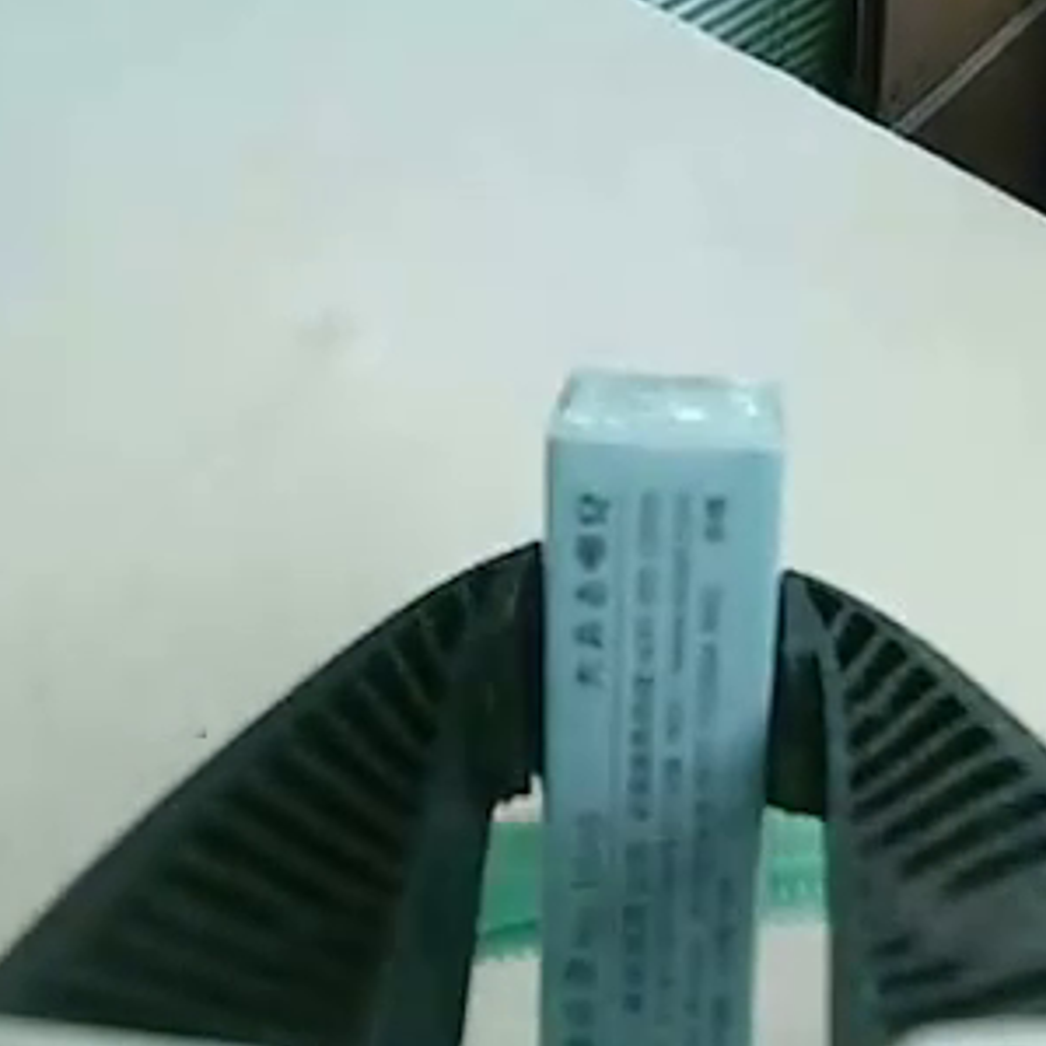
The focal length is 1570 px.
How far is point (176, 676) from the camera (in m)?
0.39
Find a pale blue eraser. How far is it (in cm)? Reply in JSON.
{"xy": [655, 858], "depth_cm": 12.7}
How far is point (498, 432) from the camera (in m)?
0.46
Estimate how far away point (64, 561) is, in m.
0.41
